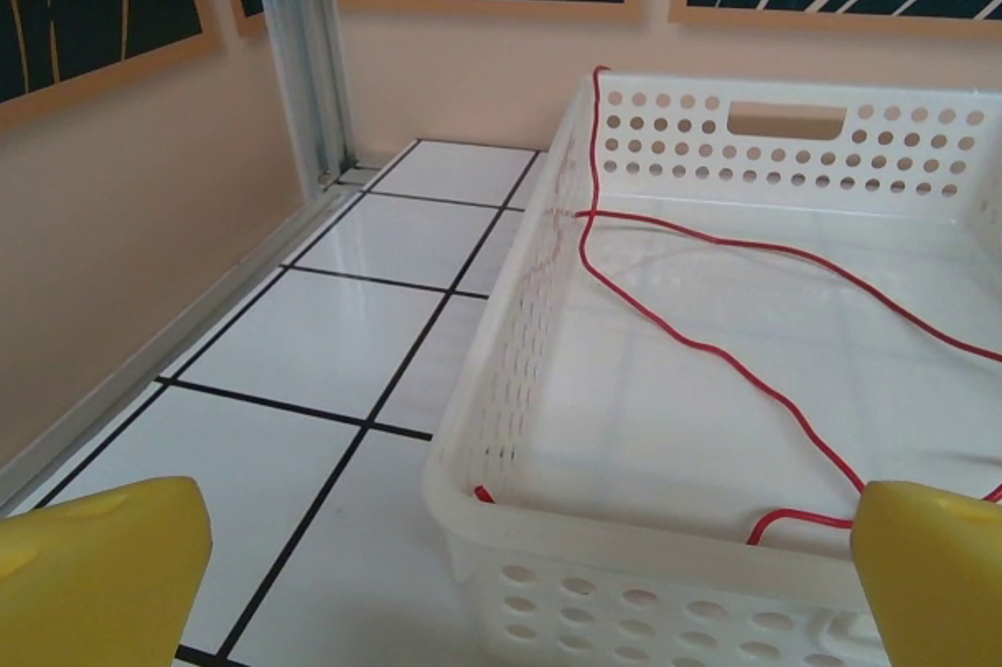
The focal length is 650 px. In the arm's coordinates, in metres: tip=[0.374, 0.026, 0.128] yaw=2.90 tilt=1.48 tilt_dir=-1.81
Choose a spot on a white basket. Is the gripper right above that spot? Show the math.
White basket: pixel (630, 461)
Spot straight below the gripper: below the picture
Gap right in the picture ≈ 0.041 m
Gap up in the picture ≈ 0.114 m
Picture right, in the arm's axes = (cos(yaw), sin(yaw)) = (cos(2.90), sin(2.90)) = (-0.971, 0.239)
Picture up, in the arm's axes = (-sin(yaw), cos(yaw)) = (-0.239, -0.971)
Move = gap right × picture right + gap up × picture up = 0.041 × (-0.971, 0.239) + 0.114 × (-0.239, -0.971) = (-0.067, -0.101) m
New position = tip + move = (0.374, 0.026) + (-0.067, -0.101) = (0.307, -0.075) m
Length of the move = √((-0.067)² + (-0.101)²) = 0.121 m
Lined up (within 0.02 m)? 0.121 ≥ 0.02, so no
